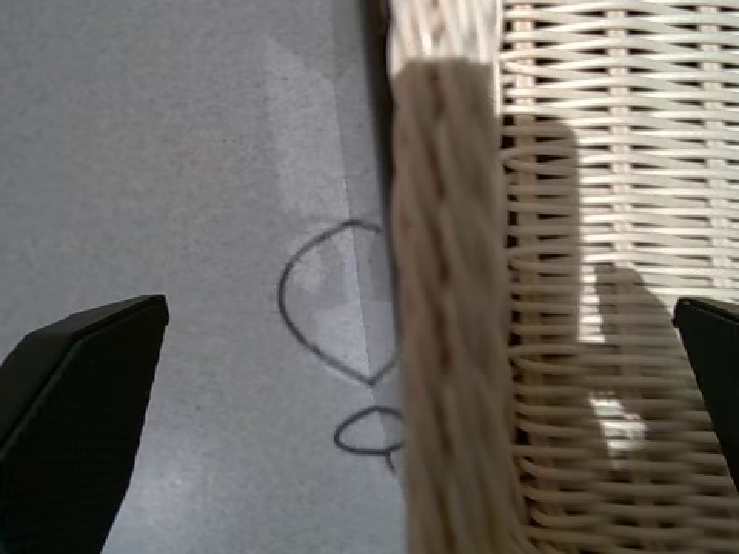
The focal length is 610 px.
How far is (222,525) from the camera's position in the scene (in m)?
0.553

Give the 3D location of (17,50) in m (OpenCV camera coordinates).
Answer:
(-0.350, -0.226, 0.581)

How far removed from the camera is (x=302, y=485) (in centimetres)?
54.2

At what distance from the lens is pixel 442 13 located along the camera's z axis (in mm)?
101

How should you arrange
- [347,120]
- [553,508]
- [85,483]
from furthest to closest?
[347,120] → [553,508] → [85,483]

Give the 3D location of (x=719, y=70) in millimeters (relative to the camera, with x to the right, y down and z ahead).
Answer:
(90, -54, 155)

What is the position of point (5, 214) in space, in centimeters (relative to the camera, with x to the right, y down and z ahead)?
(-36.1, -6.2, 58.5)

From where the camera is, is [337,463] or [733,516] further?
[337,463]

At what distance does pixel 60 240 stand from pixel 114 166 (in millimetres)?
90

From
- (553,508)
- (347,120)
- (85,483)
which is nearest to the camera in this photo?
(85,483)

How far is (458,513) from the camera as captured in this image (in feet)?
0.330

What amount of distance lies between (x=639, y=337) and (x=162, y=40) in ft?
1.766

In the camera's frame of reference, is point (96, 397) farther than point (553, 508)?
No

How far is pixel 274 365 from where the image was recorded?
0.546 meters

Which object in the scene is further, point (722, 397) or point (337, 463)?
point (337, 463)

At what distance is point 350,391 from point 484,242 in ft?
1.472

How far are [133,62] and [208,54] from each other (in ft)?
0.248

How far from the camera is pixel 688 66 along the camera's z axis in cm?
15.4

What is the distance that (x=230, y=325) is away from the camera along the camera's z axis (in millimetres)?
552

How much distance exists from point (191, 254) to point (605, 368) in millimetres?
464

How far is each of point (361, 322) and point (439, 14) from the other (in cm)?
44.5

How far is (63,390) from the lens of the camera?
0.077 m

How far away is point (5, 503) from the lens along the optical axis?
0.065 meters
